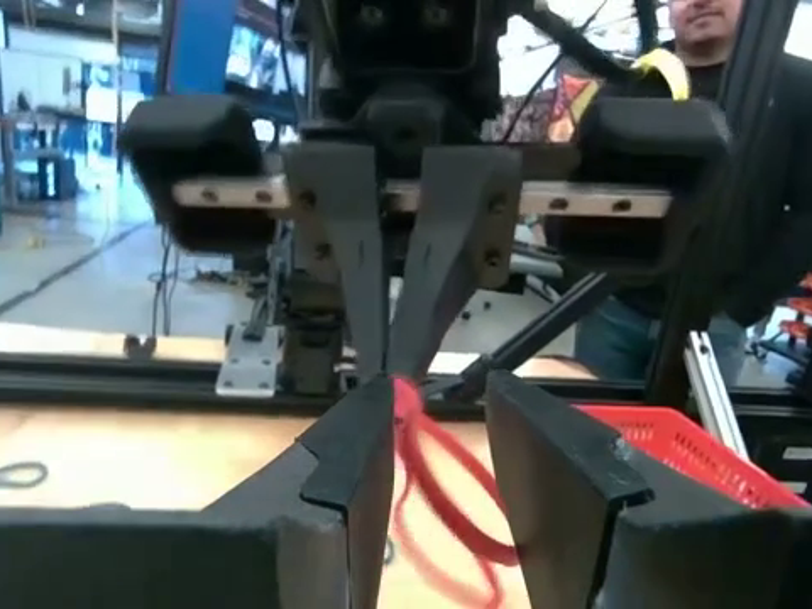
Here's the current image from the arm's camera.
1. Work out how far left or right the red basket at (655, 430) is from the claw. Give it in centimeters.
Right: 21.2 centimeters.
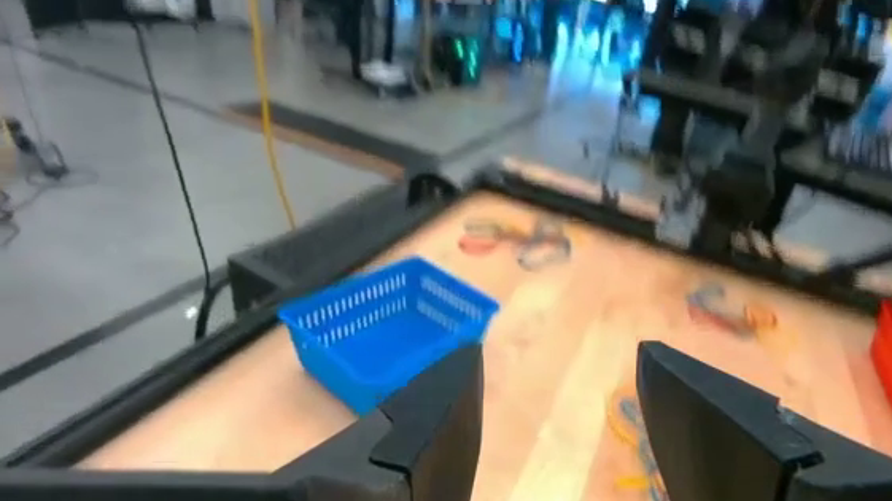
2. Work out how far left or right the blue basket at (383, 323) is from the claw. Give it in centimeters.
Left: 13.4 centimeters.
